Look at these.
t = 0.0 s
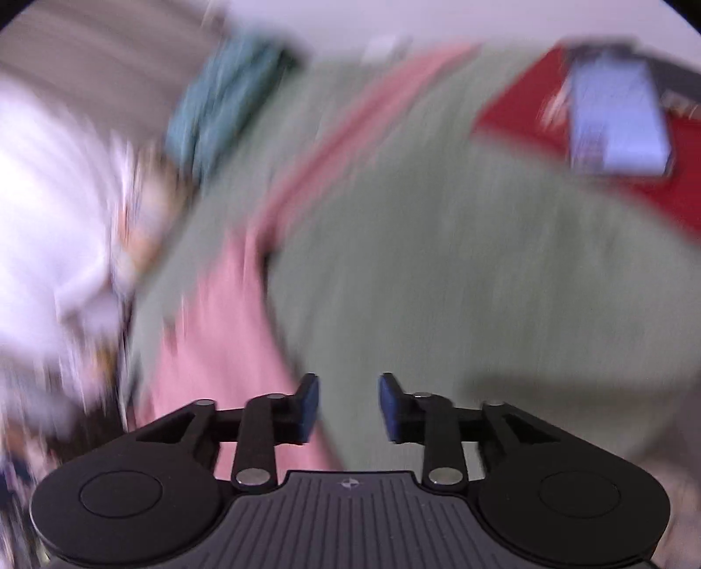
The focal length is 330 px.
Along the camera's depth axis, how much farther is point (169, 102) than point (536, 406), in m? around 1.124 metres
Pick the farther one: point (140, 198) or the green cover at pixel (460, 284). point (140, 198)
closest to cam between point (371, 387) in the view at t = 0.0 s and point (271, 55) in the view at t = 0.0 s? point (371, 387) in the view at t = 0.0 s
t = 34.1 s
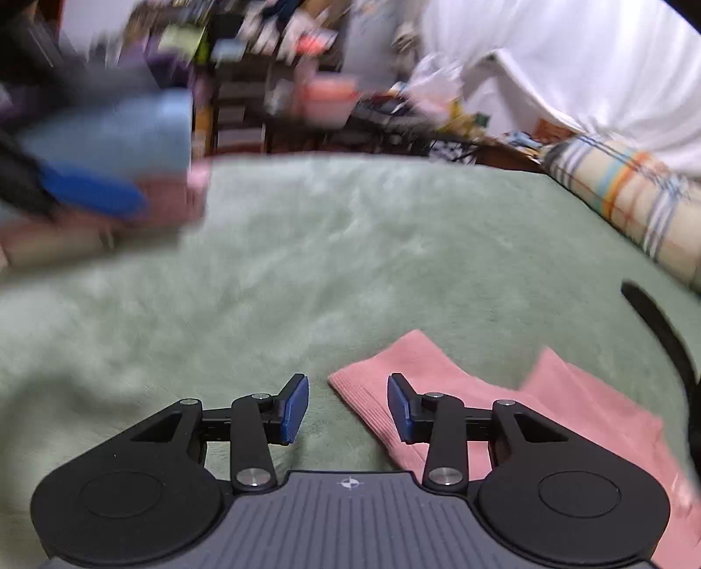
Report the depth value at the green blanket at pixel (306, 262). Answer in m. around 0.298 metres
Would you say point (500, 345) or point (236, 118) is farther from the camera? point (236, 118)
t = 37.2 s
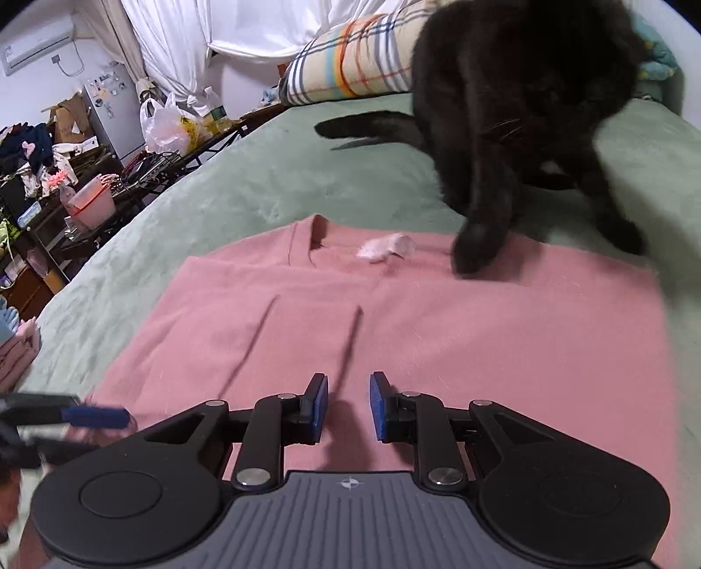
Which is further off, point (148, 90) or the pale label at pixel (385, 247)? point (148, 90)
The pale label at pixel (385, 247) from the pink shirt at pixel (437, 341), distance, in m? around 0.094 metres
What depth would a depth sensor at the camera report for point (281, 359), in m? around 0.190 metres
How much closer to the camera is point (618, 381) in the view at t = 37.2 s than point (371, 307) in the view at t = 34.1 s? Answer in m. 0.143 metres
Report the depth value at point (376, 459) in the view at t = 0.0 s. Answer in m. around 0.219 metres
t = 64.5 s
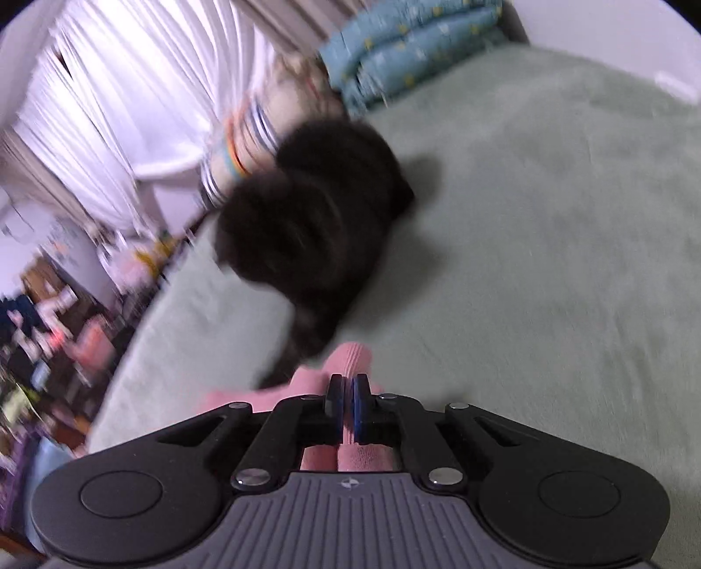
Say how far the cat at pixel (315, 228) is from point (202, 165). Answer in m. around 1.296 metres
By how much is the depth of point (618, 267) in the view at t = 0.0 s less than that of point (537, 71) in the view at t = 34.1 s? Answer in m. 1.099 metres
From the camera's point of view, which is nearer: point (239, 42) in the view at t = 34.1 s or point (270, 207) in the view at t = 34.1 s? point (270, 207) in the view at t = 34.1 s
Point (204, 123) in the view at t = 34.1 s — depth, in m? around 1.970 metres
